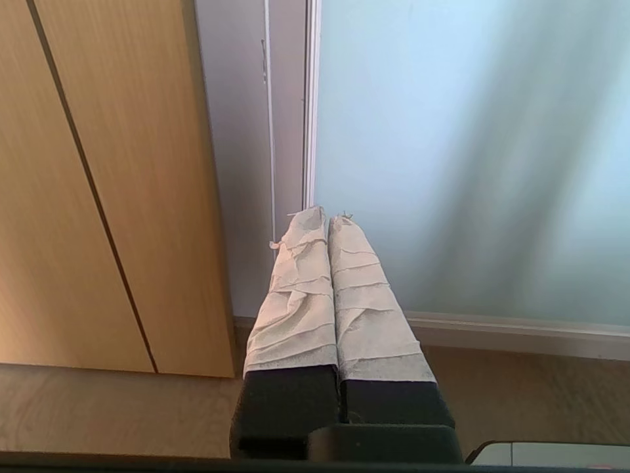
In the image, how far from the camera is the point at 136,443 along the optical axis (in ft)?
2.400

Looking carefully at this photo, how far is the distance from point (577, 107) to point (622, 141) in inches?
3.68

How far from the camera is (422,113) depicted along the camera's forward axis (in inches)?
23.12

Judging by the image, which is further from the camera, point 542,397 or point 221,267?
point 542,397

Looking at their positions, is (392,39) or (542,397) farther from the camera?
(542,397)

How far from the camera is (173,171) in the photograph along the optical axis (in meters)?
0.479

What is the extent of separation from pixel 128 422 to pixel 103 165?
0.531 meters

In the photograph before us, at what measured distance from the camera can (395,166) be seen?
638 millimetres

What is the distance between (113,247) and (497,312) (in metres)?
0.706

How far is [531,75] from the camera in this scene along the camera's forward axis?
55.7cm

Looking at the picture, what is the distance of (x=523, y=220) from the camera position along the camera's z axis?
699mm

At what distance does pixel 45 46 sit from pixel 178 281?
32.4cm

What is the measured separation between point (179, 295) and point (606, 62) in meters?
0.633

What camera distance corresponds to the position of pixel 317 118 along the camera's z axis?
59.4 cm

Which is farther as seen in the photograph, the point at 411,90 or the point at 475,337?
the point at 475,337

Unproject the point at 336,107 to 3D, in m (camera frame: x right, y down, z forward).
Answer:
(0.028, -0.174, 0.583)

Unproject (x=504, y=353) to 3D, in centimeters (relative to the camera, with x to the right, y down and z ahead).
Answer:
(39.6, 24.8, 91.8)

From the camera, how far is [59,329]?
0.654m

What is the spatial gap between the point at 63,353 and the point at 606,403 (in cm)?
101.2

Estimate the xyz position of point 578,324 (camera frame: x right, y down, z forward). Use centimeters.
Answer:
(52.2, 17.5, 87.8)

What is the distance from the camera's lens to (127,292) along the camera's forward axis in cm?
59.3
